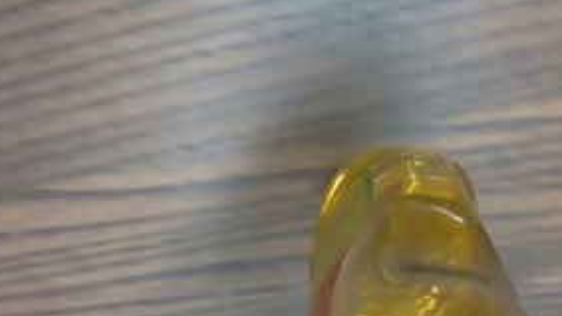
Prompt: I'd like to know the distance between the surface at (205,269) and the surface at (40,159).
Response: I'd say 2.7 in.

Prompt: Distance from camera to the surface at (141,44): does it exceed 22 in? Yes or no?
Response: no

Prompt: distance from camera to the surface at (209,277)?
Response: About 9.7 in.

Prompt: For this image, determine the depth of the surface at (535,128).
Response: It's roughly 9.2 in from the lens.

